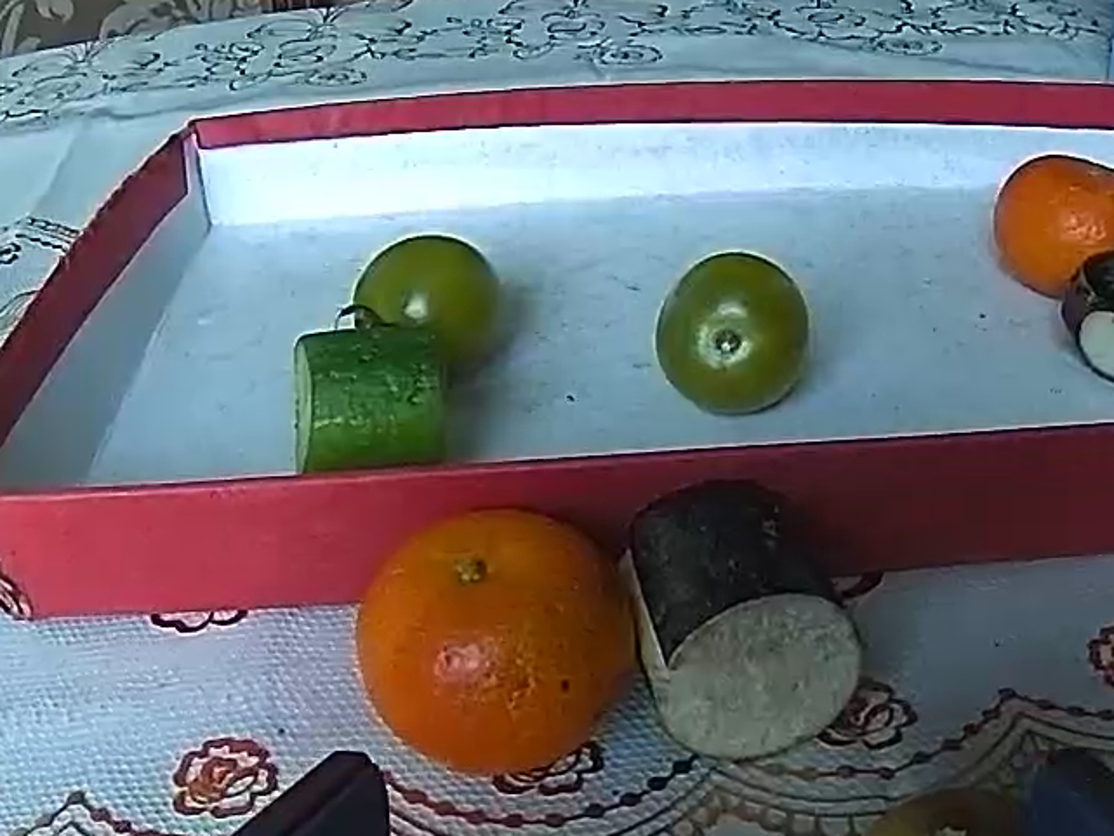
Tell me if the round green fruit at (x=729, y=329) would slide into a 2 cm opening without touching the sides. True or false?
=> False
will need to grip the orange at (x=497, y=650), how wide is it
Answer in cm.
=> 4.2
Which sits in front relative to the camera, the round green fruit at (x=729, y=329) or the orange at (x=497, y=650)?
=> orange
